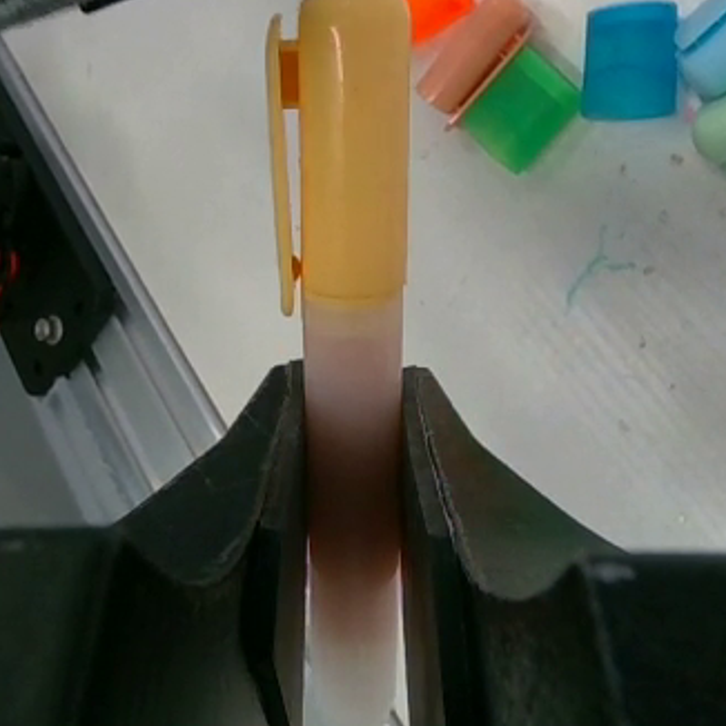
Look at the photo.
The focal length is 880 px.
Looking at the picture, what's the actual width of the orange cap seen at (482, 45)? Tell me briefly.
Close to 1.9 cm.
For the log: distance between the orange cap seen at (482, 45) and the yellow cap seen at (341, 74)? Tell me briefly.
Estimated: 16.6 cm.
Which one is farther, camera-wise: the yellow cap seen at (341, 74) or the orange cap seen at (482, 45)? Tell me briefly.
The orange cap, it's more distant.
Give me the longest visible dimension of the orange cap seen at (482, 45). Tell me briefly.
It's about 3.9 cm long.
